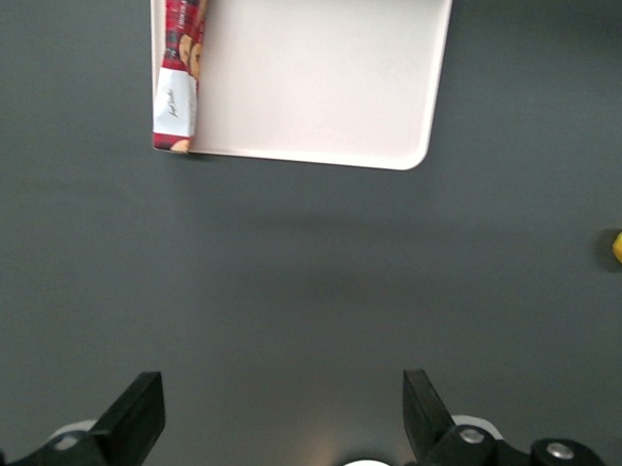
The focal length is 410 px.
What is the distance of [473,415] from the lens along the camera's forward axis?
71.1 centimetres

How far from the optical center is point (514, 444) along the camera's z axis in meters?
0.730

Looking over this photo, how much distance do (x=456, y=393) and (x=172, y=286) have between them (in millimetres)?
506

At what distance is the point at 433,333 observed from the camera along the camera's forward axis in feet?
2.174

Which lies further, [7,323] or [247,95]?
[7,323]

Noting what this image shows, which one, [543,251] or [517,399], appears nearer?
[543,251]

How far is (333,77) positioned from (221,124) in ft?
0.536

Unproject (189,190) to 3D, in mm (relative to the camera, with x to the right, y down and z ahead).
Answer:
(-175, -62, 592)

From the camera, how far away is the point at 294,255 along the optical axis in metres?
0.623

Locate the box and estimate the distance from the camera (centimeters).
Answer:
(178, 76), 51.8 centimeters

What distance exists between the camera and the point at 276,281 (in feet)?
2.078

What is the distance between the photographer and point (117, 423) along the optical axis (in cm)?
11.4

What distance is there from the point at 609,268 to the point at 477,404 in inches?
12.09

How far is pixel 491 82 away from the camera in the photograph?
55.4 centimetres

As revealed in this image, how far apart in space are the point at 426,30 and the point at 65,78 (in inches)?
18.98

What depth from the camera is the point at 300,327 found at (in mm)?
657

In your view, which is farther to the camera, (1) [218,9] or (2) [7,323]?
(2) [7,323]

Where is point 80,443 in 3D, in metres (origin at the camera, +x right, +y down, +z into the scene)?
(-0.058, 0.053, 0.102)
